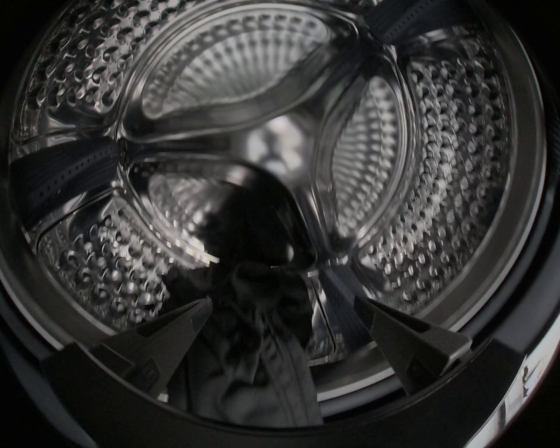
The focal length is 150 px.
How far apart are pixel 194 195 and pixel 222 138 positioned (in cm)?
9.8

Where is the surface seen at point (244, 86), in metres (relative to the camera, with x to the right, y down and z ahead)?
(-0.042, -0.162, 0.139)

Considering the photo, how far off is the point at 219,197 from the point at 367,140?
24.6 cm

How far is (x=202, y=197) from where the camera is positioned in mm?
219

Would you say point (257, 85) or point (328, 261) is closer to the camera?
point (257, 85)

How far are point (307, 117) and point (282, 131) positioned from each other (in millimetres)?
37

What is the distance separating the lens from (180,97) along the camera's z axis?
0.461 ft

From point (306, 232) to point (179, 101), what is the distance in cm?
27.7

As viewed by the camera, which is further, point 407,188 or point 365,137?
point 407,188

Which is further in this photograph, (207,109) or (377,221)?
(377,221)

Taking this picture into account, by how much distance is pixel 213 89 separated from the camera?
139 mm

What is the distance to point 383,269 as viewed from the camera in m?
0.24

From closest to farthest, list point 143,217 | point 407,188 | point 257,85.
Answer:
point 257,85, point 143,217, point 407,188

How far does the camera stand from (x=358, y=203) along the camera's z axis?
0.26 m

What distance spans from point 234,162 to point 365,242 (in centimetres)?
28.2

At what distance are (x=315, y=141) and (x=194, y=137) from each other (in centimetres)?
15.7

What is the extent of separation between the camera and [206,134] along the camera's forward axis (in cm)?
16.4

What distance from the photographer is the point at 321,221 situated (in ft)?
0.83

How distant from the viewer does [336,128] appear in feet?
0.57

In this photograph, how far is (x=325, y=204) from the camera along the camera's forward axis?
0.23m

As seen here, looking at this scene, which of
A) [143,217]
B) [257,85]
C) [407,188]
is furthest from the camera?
[407,188]

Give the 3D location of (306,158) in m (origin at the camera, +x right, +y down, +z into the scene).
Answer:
(0.035, -0.086, 0.189)

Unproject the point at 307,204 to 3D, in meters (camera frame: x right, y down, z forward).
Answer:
(0.042, -0.029, 0.228)
